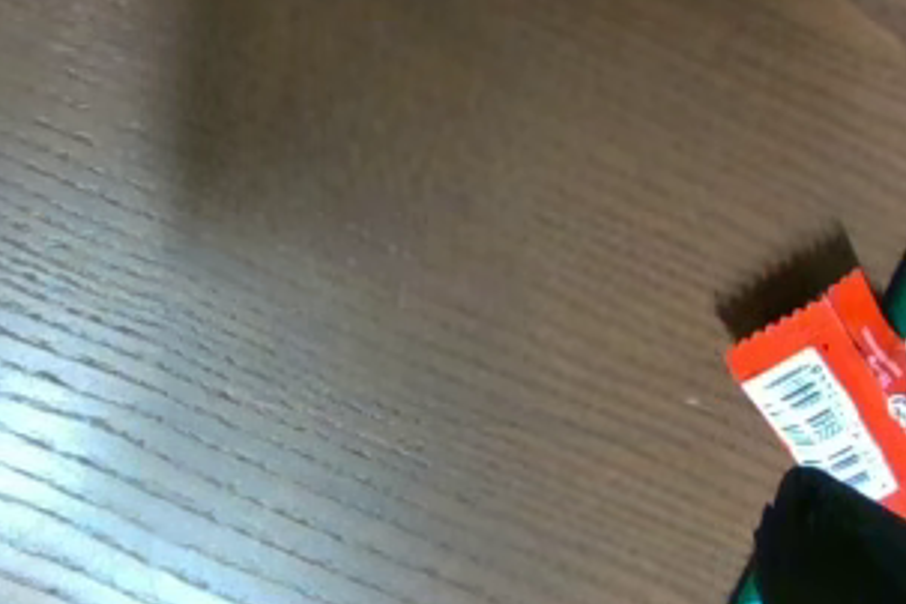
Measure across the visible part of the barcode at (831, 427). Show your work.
Actual size ≈ 1.5 cm
Opposite edges: (792, 456), (855, 410)
Size in the image = √((855 - 792)² + (456 - 410)²) = 78 px
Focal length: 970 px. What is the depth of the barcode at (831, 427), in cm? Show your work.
Distance = focal length × actual size / size in the image = 970 × 1.5 / 78 = 18.7 cm
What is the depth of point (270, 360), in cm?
20.0
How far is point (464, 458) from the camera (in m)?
0.205
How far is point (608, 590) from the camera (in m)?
0.210
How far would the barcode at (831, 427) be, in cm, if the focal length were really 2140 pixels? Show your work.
Distance = focal length × actual size / size in the image = 2140 × 1.5 / 78 = 41.2 cm
